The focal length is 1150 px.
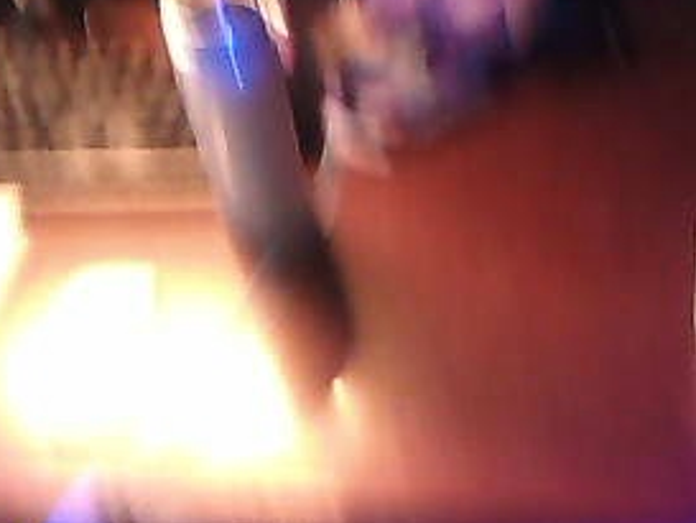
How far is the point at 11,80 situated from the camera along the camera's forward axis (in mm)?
975

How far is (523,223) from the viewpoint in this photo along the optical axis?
0.80 metres

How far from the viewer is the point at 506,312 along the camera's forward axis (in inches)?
29.26

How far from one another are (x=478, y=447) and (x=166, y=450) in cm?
18.2

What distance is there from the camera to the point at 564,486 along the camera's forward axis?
0.64 meters

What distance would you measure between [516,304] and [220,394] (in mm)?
195

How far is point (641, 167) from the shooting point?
0.83 m

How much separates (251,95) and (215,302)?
15.1 cm

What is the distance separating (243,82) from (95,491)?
0.25 meters

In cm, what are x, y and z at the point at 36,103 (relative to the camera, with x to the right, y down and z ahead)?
(-25.4, -12.9, 94.8)

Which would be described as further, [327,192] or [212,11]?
[327,192]

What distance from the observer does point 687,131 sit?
852 mm

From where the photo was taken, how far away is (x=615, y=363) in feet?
2.29

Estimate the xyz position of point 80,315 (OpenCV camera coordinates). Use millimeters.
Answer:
(-178, 35, 788)

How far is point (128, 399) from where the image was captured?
731 mm

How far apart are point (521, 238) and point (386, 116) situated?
172 mm

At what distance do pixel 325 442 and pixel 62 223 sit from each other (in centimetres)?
30.1

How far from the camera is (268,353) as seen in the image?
2.445 ft

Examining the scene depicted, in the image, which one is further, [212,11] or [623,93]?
[623,93]

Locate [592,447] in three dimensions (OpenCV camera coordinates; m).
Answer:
(0.137, 0.103, 0.658)
